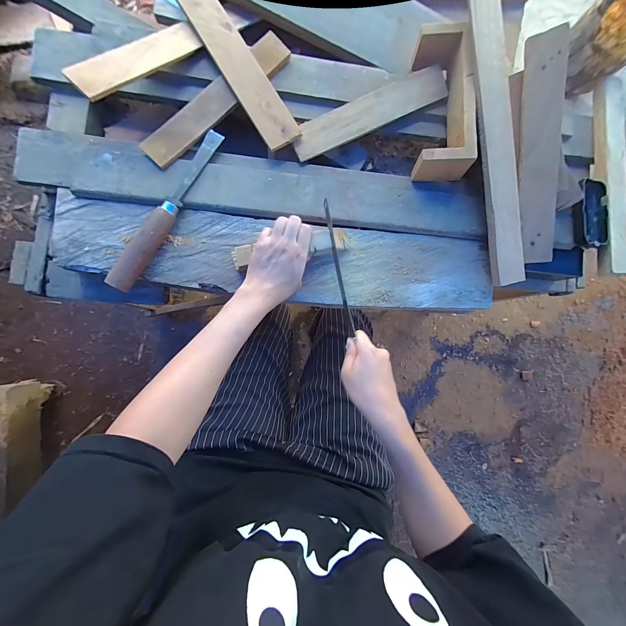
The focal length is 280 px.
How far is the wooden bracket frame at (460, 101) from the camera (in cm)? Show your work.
Opposite edges: (444, 23), (443, 182)
True size: about 24.3 cm
Size in the image = sqrt((444 - 443)^2 + (182 - 23)^2) = 159 px
Distance from the camera = focal length * true size / size in the image = 280 * 24.3 / 159 = 42.8 cm
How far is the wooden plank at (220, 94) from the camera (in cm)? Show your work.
Opposite edges: (149, 158), (283, 42)
True size: about 26.4 cm
Size in the image = sqrt((283 - 149)^2 + (158 - 42)^2) = 177 px
Distance from the camera = focal length * true size / size in the image = 280 * 26.4 / 177 = 41.8 cm
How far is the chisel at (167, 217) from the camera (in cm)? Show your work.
Opposite edges: (219, 133), (113, 288)
True size: about 26.4 cm
Size in the image = sqrt((219 - 113)^2 + (288 - 133)^2) = 188 px
Distance from the camera = focal length * true size / size in the image = 280 * 26.4 / 188 = 39.3 cm
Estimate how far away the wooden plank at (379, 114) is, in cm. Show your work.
Opposite edges: (294, 147), (444, 78)
True size: about 26.1 cm
Size in the image = sqrt((444 - 294)^2 + (147 - 78)^2) = 165 px
Distance from the camera = focal length * true size / size in the image = 280 * 26.1 / 165 = 44.3 cm
